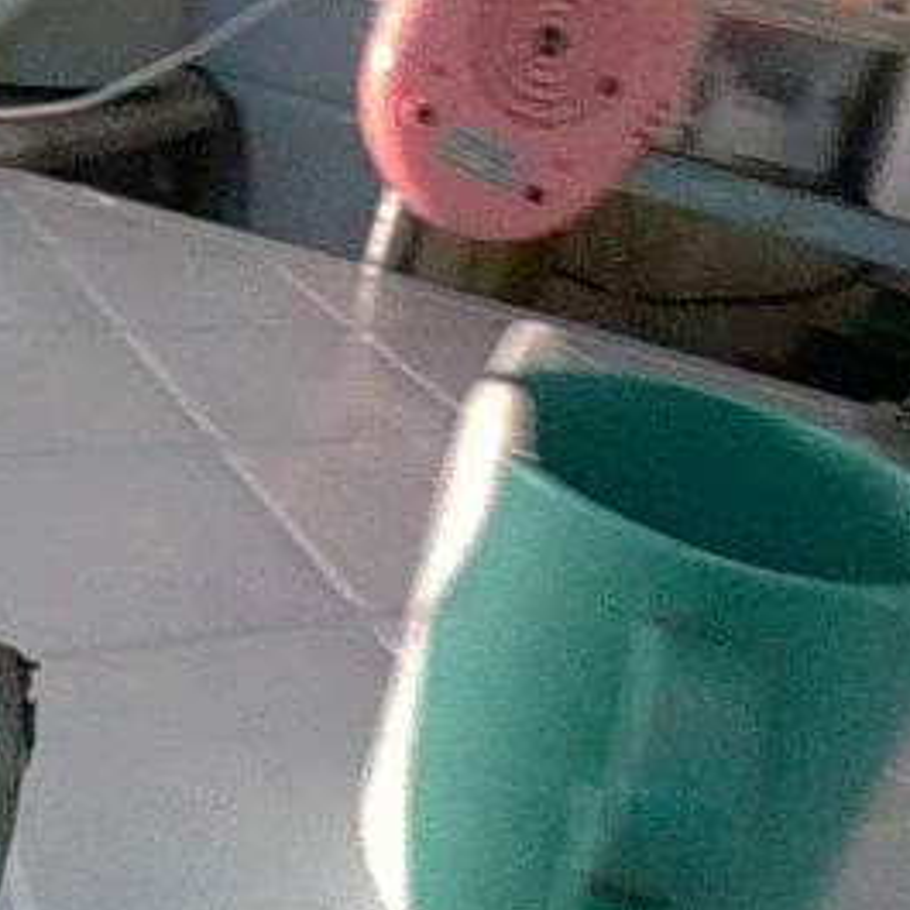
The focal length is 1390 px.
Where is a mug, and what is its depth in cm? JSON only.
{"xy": [685, 606], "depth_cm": 17.6}
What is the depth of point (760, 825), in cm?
18.9
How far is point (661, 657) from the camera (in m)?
0.18
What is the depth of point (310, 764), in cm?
27.8
